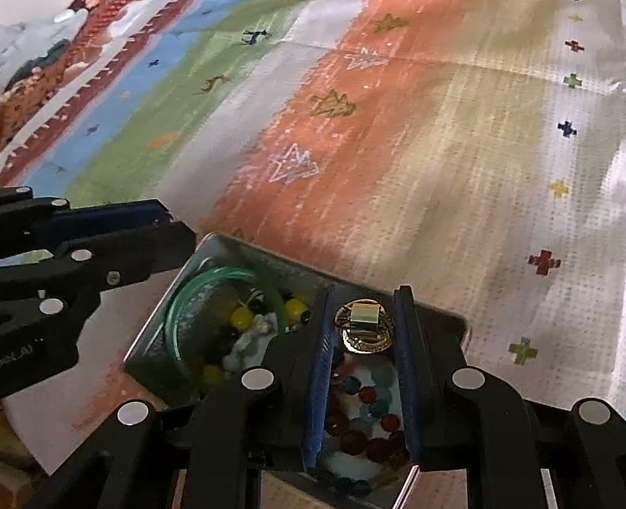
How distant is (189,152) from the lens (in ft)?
1.117

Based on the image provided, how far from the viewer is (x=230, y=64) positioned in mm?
395

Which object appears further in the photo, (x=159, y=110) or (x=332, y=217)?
(x=159, y=110)

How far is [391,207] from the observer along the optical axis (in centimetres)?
26.6

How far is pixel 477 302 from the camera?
22.2cm

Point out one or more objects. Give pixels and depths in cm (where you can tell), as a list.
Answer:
- bed (503, 143): 26.6 cm
- gold ring (364, 326)
- half-filled tray (142, 344): 18.9 cm

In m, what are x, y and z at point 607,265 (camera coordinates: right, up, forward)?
(0.176, -0.012, 0.202)

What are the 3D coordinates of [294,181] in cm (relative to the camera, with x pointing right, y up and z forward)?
(-1.4, 5.3, 29.8)

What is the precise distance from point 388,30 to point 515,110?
167 mm

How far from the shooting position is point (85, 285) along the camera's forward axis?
11.0cm

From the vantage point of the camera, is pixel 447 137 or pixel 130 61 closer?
pixel 447 137

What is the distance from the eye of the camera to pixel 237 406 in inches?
2.92

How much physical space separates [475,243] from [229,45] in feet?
1.146

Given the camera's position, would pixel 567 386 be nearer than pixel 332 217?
Yes

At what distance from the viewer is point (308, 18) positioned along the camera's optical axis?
404 mm

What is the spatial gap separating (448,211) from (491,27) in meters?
0.222

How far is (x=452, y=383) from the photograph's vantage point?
0.075 metres

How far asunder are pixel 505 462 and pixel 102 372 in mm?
272
